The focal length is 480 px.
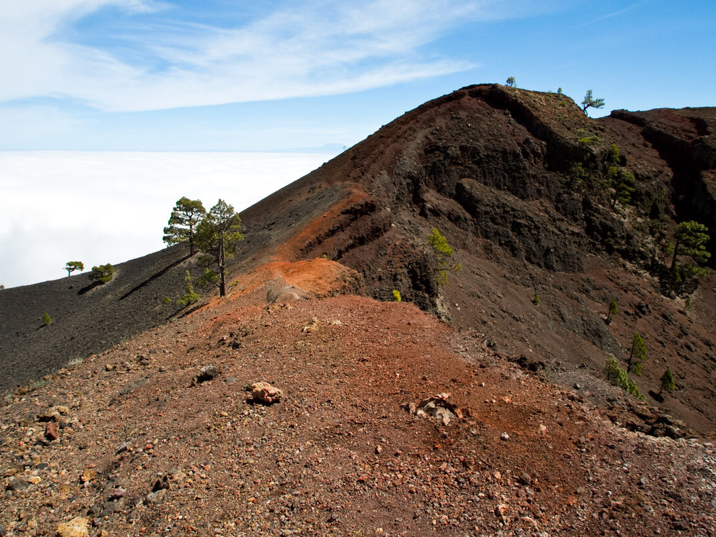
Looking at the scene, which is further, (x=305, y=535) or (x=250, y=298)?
(x=250, y=298)

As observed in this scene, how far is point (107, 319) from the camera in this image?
35509 millimetres

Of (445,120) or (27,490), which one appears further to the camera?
(445,120)

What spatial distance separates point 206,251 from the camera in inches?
1006

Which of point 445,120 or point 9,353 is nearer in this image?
point 9,353

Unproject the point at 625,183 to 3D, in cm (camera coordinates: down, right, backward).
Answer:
(-846, 2645, -4846)

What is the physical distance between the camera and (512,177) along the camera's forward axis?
44437 millimetres

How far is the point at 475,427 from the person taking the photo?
10.2 metres

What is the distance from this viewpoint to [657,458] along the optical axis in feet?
30.3

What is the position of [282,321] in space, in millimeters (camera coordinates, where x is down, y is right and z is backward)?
(1822, -2620, -16332)

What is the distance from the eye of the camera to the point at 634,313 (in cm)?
3999

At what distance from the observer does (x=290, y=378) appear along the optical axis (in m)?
12.5

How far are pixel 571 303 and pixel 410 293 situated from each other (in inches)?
707

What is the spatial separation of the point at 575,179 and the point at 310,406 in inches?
1666

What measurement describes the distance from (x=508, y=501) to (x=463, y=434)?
168cm

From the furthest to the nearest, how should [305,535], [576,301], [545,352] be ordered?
[576,301]
[545,352]
[305,535]

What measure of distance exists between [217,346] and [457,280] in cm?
2044

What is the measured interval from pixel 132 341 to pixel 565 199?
39318mm

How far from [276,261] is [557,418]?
19317 mm

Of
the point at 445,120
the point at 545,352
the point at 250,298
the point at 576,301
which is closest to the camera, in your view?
the point at 250,298

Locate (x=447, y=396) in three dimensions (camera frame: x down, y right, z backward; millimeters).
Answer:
(2953, 2053, -11055)

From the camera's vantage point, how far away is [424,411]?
1078cm

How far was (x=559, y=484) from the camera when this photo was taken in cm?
886
